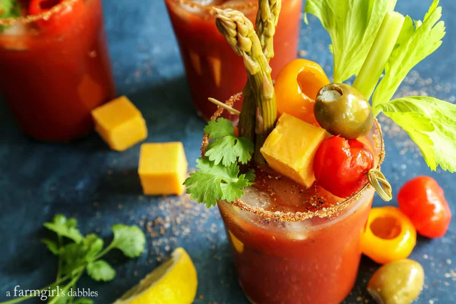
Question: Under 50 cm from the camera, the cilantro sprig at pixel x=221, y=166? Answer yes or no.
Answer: yes

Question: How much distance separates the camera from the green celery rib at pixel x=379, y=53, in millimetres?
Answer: Estimated at 336 mm.

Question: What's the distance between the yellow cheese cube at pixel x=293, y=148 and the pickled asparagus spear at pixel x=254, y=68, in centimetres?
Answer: approx 4.1 cm

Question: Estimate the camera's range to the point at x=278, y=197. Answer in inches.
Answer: Somewhere near 14.0 in.

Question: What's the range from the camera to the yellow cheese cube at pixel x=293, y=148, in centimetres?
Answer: Approximately 33.7 cm.

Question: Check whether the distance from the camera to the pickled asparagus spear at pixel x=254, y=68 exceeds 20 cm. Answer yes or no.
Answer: yes

